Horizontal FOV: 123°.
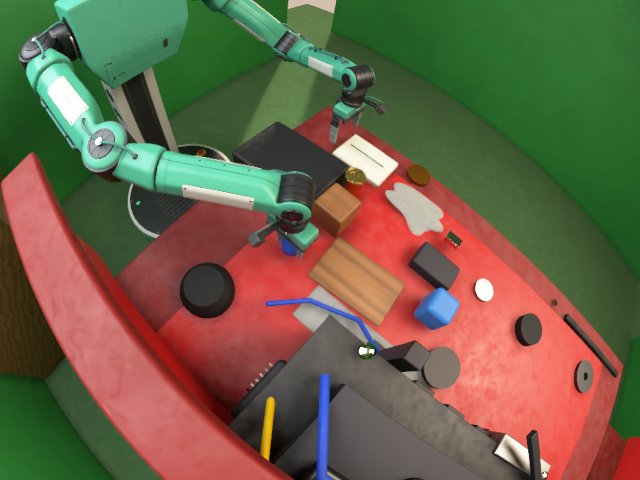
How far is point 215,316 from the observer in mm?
657

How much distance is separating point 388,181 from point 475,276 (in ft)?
1.301

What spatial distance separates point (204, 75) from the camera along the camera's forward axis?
1.865 m

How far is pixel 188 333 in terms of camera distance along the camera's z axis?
0.638m

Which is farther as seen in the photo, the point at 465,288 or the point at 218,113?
the point at 218,113

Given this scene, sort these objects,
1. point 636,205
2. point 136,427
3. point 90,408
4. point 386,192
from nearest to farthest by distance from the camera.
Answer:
point 136,427 < point 386,192 < point 90,408 < point 636,205

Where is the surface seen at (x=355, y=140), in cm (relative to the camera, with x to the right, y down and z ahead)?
(11.6, -32.5, 93.4)

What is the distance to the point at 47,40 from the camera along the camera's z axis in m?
0.362

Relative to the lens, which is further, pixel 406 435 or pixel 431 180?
pixel 431 180

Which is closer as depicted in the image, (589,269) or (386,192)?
(386,192)

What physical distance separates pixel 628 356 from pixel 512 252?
7.959ft

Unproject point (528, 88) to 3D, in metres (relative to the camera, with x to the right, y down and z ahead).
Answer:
(1.728, -1.255, 1.823)

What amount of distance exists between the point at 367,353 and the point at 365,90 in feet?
2.236

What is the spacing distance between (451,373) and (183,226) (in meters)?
0.810

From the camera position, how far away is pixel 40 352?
914 mm

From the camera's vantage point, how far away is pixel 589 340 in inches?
29.01

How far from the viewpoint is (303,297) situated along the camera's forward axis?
0.715m

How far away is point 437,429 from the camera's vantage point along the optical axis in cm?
43.1

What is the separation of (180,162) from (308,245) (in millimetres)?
303

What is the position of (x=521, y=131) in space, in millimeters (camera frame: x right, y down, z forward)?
(1815, -977, 2138)

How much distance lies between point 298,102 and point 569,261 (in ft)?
8.167

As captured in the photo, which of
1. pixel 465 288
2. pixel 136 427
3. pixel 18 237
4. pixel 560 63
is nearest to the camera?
pixel 136 427

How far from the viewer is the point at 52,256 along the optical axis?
0.958 feet
